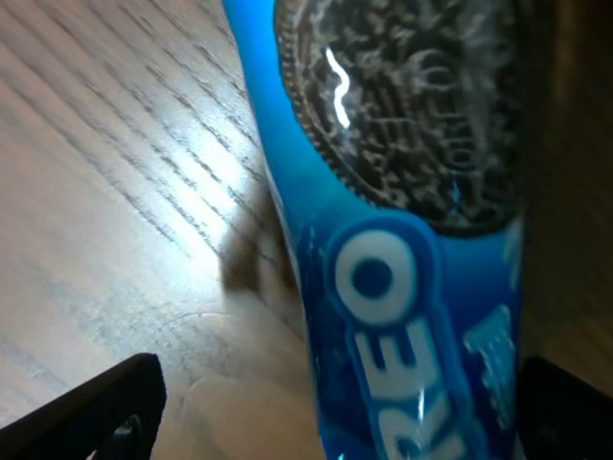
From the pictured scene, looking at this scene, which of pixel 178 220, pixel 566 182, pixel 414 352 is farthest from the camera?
pixel 178 220

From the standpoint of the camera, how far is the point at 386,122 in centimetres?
6.0

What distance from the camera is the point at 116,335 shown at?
12.9 centimetres

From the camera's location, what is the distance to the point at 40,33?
96 mm

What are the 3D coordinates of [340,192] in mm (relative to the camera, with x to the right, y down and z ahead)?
(5, -6, 62)

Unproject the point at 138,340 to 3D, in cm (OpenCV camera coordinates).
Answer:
(-5.0, 3.3, 12.8)

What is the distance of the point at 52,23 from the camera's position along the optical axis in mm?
94

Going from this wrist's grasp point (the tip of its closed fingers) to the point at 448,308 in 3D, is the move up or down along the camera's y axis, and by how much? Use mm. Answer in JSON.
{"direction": "up", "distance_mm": 22}

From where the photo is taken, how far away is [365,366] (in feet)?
0.219

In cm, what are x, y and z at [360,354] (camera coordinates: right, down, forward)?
(0.9, 2.0, 6.7)

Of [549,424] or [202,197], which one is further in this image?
[202,197]

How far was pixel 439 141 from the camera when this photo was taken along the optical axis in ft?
0.196

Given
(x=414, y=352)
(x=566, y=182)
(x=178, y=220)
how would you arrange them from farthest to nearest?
(x=178, y=220)
(x=566, y=182)
(x=414, y=352)

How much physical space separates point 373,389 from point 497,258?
0.095 feet

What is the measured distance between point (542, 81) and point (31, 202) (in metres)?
0.128

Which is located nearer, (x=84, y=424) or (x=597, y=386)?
(x=84, y=424)

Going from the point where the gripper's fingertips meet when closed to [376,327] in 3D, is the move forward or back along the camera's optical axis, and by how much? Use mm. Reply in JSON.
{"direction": "back", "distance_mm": 30}

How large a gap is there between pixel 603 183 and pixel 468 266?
50 millimetres

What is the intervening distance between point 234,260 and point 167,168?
0.093 feet

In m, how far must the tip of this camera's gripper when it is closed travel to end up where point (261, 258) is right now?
0.035

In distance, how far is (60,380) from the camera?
0.141m

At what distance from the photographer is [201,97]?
9.5 cm

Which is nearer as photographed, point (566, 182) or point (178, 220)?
point (566, 182)

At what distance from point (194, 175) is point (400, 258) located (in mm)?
61

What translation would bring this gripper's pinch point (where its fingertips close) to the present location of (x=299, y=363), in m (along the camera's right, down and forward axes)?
(-0.008, 0.005, 0.026)

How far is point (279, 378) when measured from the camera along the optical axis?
0.411 feet

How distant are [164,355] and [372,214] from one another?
0.312ft
